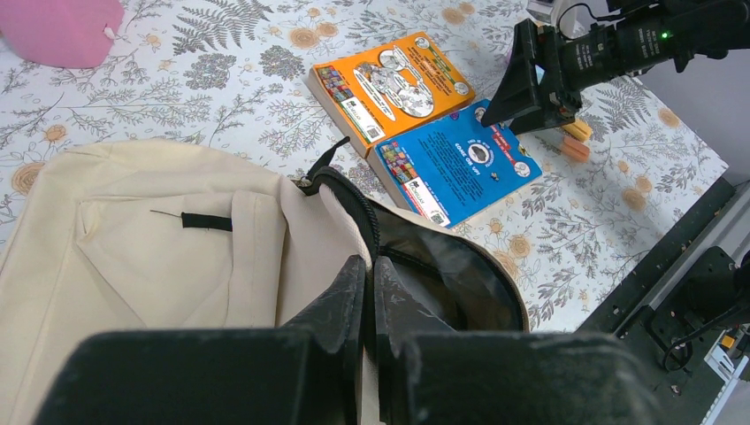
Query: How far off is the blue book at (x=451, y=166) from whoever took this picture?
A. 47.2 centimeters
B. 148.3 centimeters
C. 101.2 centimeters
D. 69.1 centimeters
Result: A.
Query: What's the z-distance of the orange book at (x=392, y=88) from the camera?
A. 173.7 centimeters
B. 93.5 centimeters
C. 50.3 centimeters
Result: C.
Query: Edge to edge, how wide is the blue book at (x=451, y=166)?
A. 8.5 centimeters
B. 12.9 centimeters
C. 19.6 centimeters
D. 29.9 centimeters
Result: B.
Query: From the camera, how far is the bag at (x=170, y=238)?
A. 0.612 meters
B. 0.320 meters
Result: B.
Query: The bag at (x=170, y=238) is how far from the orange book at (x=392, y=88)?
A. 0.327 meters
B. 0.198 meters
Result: A.
